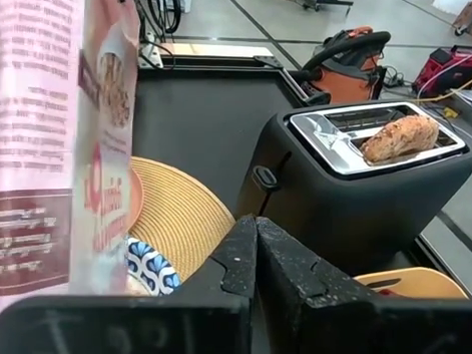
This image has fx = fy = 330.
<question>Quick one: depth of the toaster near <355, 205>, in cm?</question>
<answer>Approx. 31 centimeters</answer>
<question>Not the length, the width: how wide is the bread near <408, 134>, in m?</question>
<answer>Approx. 0.03 meters</answer>
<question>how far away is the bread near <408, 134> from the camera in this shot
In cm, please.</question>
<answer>Approx. 33 centimeters</answer>
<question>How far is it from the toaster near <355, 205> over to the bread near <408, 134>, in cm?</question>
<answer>Approx. 10 centimeters</answer>
